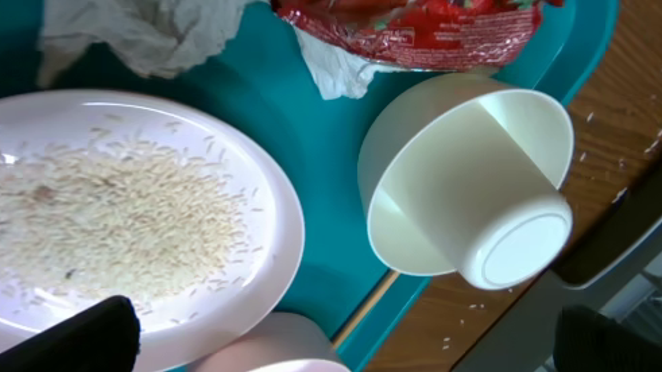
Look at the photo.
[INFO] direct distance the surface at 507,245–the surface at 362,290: 15.6 cm
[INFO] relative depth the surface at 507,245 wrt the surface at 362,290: -13.8 cm
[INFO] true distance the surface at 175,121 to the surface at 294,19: 7.6 cm
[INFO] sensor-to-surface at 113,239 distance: 21.6 cm
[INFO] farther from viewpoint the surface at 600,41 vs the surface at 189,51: The surface at 600,41
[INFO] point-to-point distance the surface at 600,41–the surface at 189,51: 21.1 cm
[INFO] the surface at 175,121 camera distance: 19.9 cm
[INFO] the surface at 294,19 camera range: 15.9 cm
